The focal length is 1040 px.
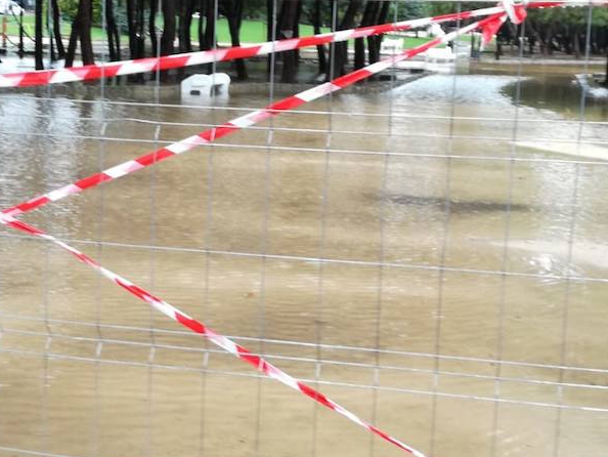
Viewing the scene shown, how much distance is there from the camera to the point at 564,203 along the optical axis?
39.2ft

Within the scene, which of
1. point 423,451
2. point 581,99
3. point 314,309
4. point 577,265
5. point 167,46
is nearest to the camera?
point 581,99

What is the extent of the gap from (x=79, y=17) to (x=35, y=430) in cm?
258

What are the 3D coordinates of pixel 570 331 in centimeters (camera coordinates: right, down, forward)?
(169, 65, 680)

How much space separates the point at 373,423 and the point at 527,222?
241 inches

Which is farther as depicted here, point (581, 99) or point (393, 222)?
point (393, 222)

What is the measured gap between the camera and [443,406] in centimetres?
530

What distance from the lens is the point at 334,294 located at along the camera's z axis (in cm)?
740

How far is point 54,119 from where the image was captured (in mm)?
5464

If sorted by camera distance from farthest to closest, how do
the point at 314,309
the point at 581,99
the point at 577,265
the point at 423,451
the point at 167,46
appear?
the point at 167,46, the point at 577,265, the point at 314,309, the point at 423,451, the point at 581,99

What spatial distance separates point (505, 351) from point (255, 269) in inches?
91.3

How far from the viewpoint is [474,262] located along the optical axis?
864 centimetres

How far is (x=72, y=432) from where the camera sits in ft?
15.6

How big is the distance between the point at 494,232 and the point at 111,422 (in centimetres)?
566

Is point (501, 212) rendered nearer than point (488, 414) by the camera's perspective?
No

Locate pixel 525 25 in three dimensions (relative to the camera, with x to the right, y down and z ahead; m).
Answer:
(0.71, -0.66, 3.37)

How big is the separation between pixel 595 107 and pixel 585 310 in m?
13.2

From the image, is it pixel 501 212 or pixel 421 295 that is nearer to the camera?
pixel 421 295

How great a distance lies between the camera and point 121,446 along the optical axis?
4611 millimetres

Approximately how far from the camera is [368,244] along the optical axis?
29.7 ft

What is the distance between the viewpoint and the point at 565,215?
10991 mm

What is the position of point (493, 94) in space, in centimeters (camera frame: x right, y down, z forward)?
(210, -149, 1162)

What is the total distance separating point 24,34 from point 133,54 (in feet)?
6.65
